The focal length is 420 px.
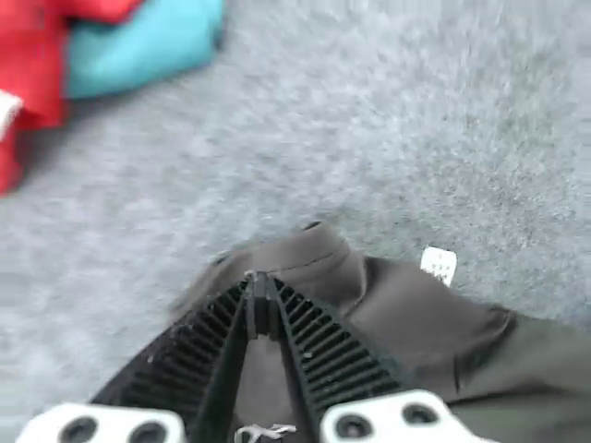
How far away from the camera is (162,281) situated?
0.18 metres

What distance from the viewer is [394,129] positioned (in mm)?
177

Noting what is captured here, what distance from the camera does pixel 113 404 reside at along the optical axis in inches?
3.04

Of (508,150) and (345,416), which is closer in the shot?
(345,416)

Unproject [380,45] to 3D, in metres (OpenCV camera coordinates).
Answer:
(0.038, -0.069, 0.170)

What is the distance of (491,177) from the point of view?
0.19 metres

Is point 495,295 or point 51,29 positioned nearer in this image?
point 51,29

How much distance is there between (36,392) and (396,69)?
20.8 cm

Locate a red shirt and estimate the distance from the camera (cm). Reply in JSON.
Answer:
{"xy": [38, 38], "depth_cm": 12.4}

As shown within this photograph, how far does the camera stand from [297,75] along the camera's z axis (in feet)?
0.56

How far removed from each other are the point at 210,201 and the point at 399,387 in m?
0.12

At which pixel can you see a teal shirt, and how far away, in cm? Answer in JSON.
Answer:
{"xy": [148, 38], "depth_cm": 14.6}

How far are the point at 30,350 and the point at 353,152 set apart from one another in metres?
0.16

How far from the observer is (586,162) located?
0.627 feet

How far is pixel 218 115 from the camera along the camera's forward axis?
0.554 feet

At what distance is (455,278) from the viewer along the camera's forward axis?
19.6 centimetres

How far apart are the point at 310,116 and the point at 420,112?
0.05 meters

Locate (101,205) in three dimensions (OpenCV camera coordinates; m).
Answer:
(-0.075, -0.005, 0.171)

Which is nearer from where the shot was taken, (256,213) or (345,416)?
(345,416)
